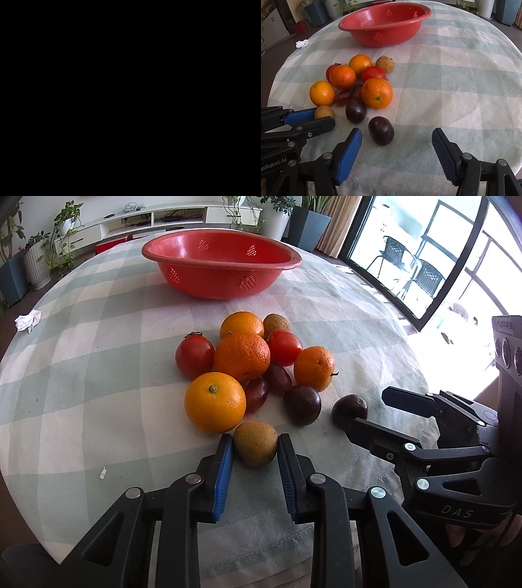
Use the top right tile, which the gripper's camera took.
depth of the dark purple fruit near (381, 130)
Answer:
123 mm
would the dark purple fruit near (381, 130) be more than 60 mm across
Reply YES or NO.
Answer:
NO
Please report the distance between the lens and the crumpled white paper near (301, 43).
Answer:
324 mm
